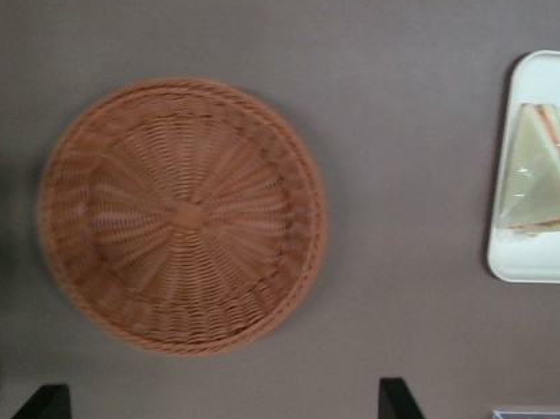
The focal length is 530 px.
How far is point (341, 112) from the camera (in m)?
0.58
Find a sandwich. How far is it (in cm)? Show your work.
Position in the image: (549, 193)
Edges: (551, 231), (559, 108)
Span in the image = sqrt((559 - 551)**2 + (231 - 108)**2) = 123 px
Actual span ~ 14.0 cm
Depth = focal length * actual span / span in the image = 530 * 14.0 / 123 = 60.3 cm
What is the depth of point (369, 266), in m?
0.62
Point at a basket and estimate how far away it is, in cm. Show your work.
Position in the image: (183, 202)
Edges: (69, 130), (298, 302)
Span in the image = sqrt((298 - 69)**2 + (302 - 130)**2) = 286 px
Actual span ~ 29.1 cm
Depth = focal length * actual span / span in the image = 530 * 29.1 / 286 = 53.9 cm
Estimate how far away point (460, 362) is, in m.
0.65
